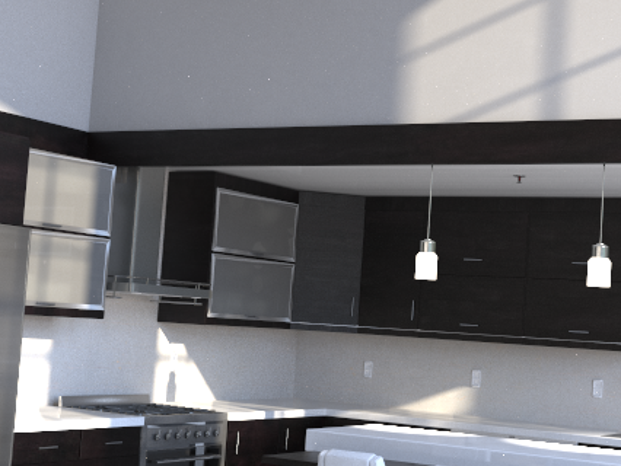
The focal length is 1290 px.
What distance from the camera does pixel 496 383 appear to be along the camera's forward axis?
8.30 meters

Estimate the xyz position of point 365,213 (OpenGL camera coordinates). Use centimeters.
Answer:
(36, 13, -855)

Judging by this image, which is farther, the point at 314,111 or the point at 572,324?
the point at 572,324

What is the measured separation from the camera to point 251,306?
8018mm

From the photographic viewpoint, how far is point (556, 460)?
502 centimetres

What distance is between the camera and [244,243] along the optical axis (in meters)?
7.93

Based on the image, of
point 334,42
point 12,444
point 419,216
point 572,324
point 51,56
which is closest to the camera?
point 12,444

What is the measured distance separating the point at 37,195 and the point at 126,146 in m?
0.77

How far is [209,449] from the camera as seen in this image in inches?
281

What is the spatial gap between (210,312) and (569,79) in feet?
9.28

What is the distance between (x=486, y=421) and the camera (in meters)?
7.90

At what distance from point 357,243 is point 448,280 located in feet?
2.30

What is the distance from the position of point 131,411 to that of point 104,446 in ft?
1.55

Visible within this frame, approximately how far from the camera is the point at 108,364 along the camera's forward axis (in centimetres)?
744

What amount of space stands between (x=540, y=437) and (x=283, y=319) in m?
1.86

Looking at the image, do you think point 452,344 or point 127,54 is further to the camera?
point 452,344

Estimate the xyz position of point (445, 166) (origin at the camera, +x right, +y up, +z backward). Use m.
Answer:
(0.71, 0.35, -6.78)

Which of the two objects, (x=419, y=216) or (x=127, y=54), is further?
(x=419, y=216)

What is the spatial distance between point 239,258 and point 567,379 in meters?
2.18

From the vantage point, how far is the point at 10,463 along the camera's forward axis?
5865mm

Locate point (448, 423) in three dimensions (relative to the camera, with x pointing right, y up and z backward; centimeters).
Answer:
(82, -114, -772)

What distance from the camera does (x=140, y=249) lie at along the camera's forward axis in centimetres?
720

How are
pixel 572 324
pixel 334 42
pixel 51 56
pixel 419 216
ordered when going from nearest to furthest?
pixel 334 42, pixel 51 56, pixel 572 324, pixel 419 216
